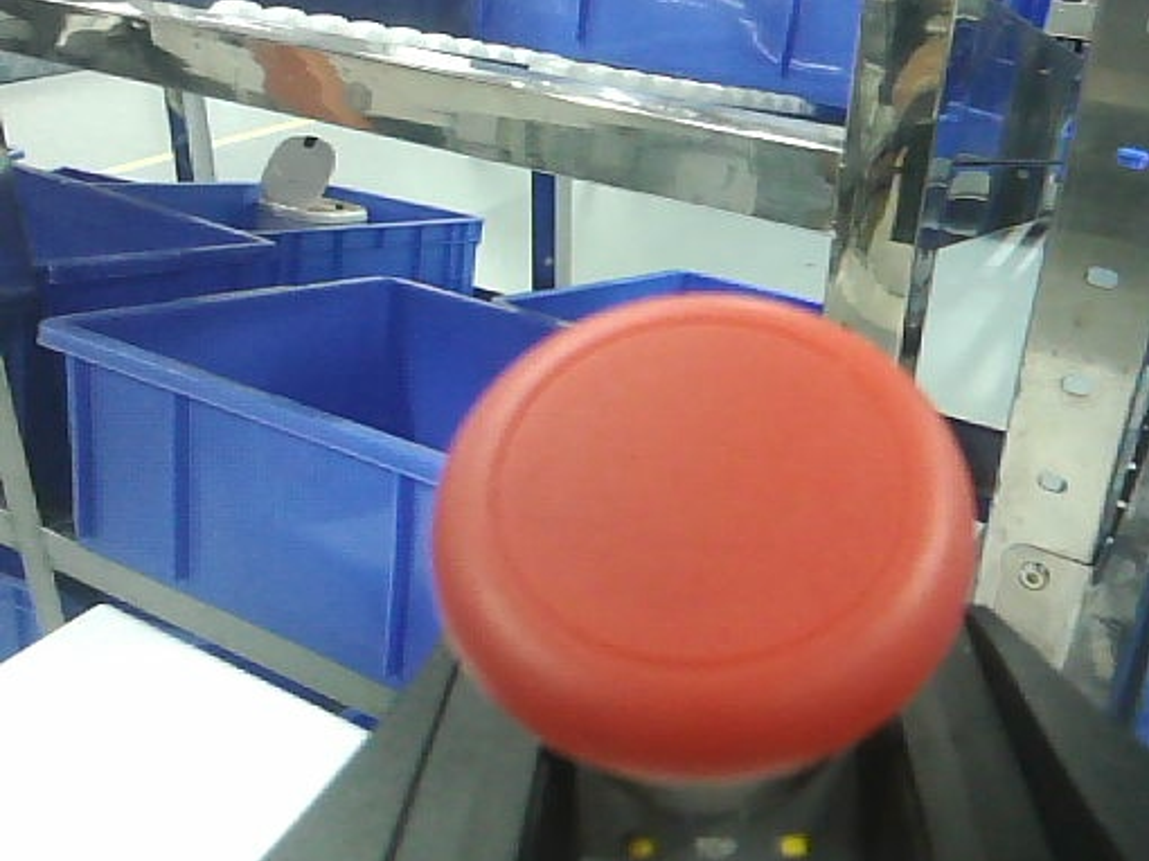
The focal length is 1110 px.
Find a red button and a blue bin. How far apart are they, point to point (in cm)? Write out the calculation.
Red button: at (708, 508), depth ≈ 7.5 cm
Blue bin: at (262, 433), depth ≈ 68.0 cm
Gap in the image plane ≈ 27.6 cm
Depth gap = 68.0 - 7.5 = 60.5 cm
Distance = sqrt(gap in the image plane^2 + depth gap^2) = sqrt(27.6^2 + 60.5^2) = 66.5 cm
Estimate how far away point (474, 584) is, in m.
0.072
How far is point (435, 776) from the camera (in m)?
0.087
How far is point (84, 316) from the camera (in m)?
0.778
